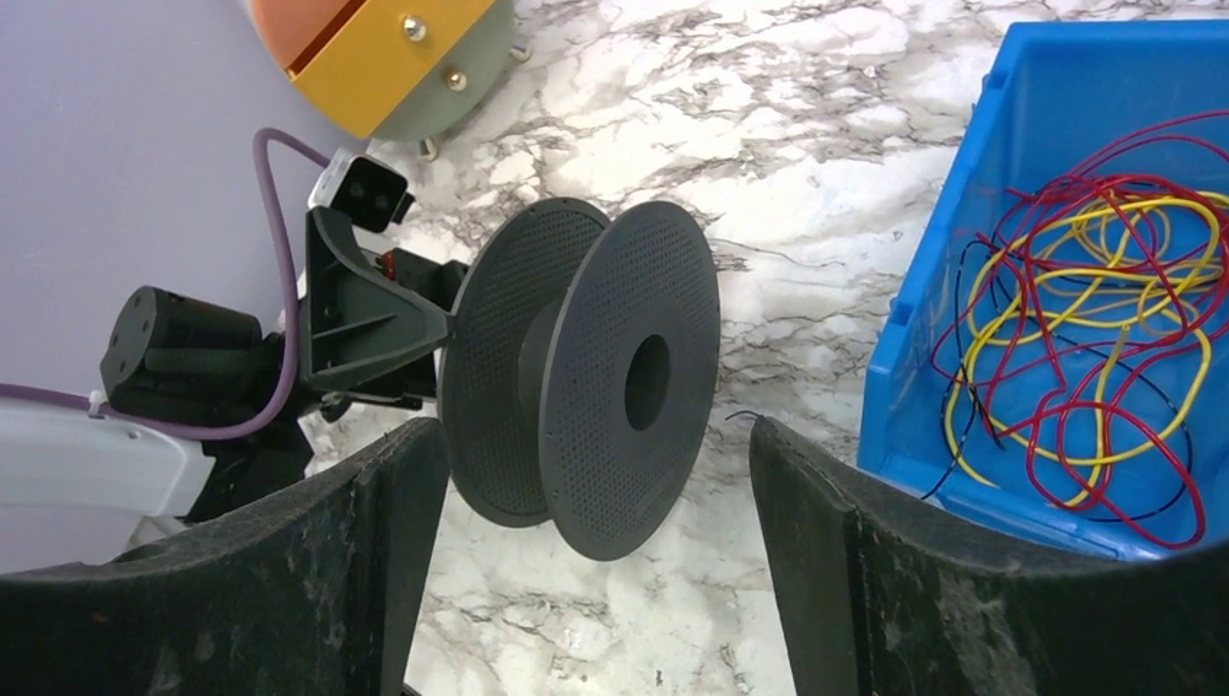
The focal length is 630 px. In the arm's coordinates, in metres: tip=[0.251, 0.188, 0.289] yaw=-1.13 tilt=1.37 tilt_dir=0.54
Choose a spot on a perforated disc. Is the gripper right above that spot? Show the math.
Perforated disc: pixel (634, 354)
Where the gripper would land: (822, 575)
Gap right in the image ≈ -0.044 m
Gap up in the image ≈ 0.084 m
Image right, in the arm's axes = (cos(yaw), sin(yaw)) = (cos(-1.13), sin(-1.13)) = (0.427, -0.904)
Image up, in the arm's axes = (-sin(yaw), cos(yaw)) = (0.904, 0.427)
Move = gap right · image right + gap up · image up = -0.044 · (0.427, -0.904) + 0.084 · (0.904, 0.427) = (0.057, 0.076) m
Goal = tip + move = (0.251, 0.188) + (0.057, 0.076) = (0.308, 0.264) m
Length of the move = √(0.057² + 0.076²) = 0.095 m
Lined up (within 0.02 m)? 0.095 ≥ 0.02, so no
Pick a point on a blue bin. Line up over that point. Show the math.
Blue bin: pixel (1086, 80)
Where the gripper would land: (822, 575)
Gap right in the image ≈ 0.183 m
Gap up in the image ≈ 0.213 m
Image right, in the arm's axes = (cos(yaw), sin(yaw)) = (cos(-1.13), sin(-1.13)) = (0.427, -0.904)
Image up, in the arm's axes = (-sin(yaw), cos(yaw)) = (0.904, 0.427)
Move = gap right · image right + gap up · image up = 0.183 · (0.427, -0.904) + 0.213 · (0.904, 0.427) = (0.271, -0.074) m
Goal = tip + move = (0.251, 0.188) + (0.271, -0.074) = (0.522, 0.114) m
Length of the move = √(0.271² + (-0.074)²) = 0.281 m
Lined up before moving (within 0.02 m)? 0.281 ≥ 0.02, so no
